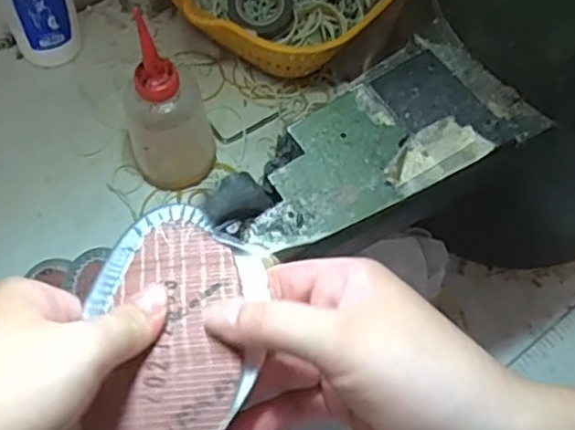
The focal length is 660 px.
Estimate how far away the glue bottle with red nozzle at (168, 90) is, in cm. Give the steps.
Edges: (135, 7), (189, 187)
True span ≈ 13.6 cm
Span in pixels = √((189 − 135)² + (187 − 7)²) = 188 px
Distance from the camera = focal length × true span / span in pixels = 660 × 13.6 / 188 = 47.7 cm
